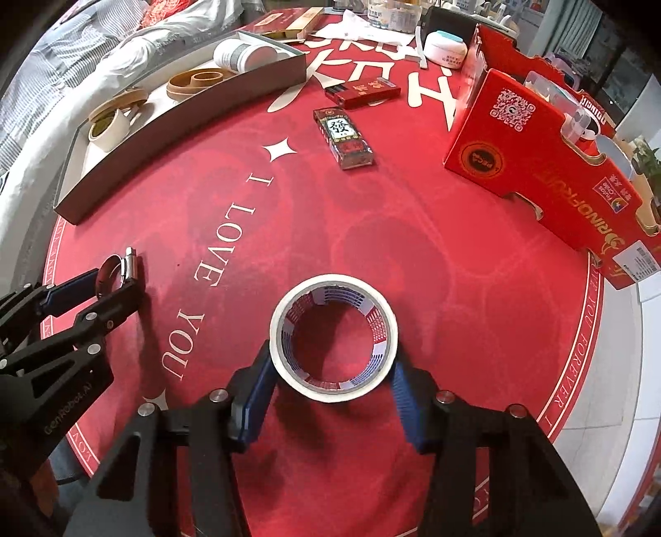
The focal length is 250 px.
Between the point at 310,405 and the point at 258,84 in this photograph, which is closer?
the point at 310,405

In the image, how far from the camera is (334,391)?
0.305ft

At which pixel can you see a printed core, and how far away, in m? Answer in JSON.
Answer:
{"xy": [333, 343], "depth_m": 0.128}

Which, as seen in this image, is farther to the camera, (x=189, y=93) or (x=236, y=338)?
(x=189, y=93)

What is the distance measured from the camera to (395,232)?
148mm

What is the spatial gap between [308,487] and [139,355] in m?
0.127

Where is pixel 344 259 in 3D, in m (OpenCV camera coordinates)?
(0.006, -0.013, 0.142)

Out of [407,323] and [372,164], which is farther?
[372,164]

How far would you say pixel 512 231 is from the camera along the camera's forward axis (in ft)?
0.499

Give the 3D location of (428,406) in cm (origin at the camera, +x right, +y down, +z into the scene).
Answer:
(3.0, 3.9, 6.9)

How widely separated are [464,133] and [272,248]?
0.145 metres

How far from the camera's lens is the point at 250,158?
167 millimetres

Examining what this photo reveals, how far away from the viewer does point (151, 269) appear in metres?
0.139

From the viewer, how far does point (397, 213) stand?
0.500 ft

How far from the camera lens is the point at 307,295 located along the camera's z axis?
107 mm

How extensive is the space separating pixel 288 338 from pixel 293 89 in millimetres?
238

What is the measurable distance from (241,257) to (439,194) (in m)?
0.137

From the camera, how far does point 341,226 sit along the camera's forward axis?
149mm
